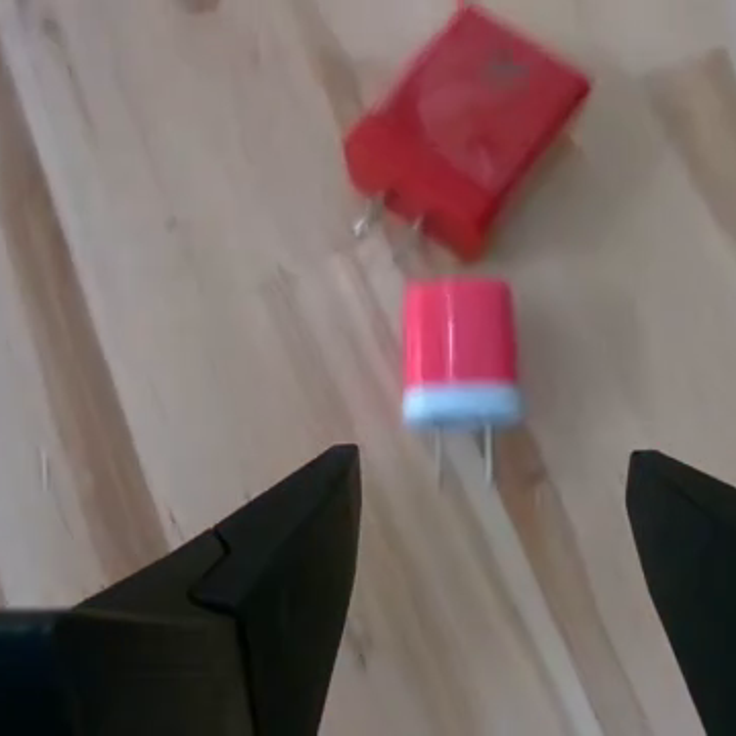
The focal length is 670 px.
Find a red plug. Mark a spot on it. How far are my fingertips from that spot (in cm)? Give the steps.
Where the fingertips would meet: at (496, 489), depth: about 11.0 cm
Red plug: at (446, 144), depth: about 17.4 cm
Ahead = object depth - fingertip depth = 17.4 - 11.0 = 6.4 cm
Right of the fingertips: about -0.7 cm
Down from the fingertips: about -7.9 cm
Distance = sqrt(ahead^2 + right^2 + down^2) = sqrt(6.4^2 + (-0.7)^2 + (-7.9)^2) = 10.2 cm
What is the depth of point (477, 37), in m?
0.182
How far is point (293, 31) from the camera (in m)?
0.211
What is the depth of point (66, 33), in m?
0.208
